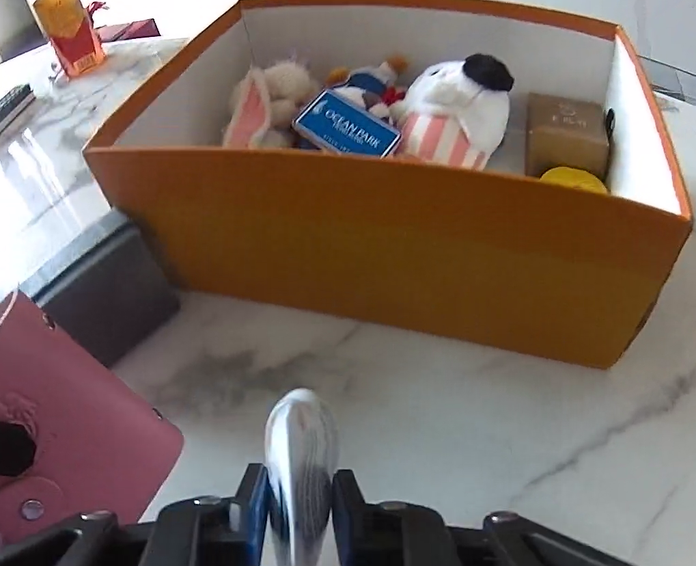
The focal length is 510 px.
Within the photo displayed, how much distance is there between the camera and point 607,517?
0.691 ft

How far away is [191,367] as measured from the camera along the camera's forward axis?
0.288m

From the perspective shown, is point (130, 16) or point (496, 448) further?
point (130, 16)

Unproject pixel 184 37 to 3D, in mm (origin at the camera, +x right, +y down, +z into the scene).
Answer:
(-215, -348, 629)

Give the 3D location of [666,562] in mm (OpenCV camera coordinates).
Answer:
(164, 129, 191)

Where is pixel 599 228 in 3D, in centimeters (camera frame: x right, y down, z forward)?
(10.3, -2.5, 19.3)

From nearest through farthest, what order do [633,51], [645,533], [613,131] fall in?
1. [645,533]
2. [633,51]
3. [613,131]

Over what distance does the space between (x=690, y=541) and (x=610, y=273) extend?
14.5 centimetres

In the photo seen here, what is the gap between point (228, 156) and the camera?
8.75 inches

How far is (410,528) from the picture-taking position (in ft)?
0.269

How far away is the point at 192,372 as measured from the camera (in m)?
0.286

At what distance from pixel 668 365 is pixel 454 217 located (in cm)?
16.9

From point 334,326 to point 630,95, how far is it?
0.800 feet

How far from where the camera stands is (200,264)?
11.71 inches

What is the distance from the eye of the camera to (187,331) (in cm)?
30.5

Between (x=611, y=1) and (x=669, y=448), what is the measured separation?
1.581 meters

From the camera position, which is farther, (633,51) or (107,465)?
(633,51)

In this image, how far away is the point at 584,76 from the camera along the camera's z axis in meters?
0.339

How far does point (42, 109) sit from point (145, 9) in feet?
5.581

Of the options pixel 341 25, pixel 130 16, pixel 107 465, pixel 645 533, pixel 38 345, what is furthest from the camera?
pixel 130 16

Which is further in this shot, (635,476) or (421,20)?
(421,20)

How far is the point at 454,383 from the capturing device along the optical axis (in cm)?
26.6

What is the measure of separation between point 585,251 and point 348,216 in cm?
10.6
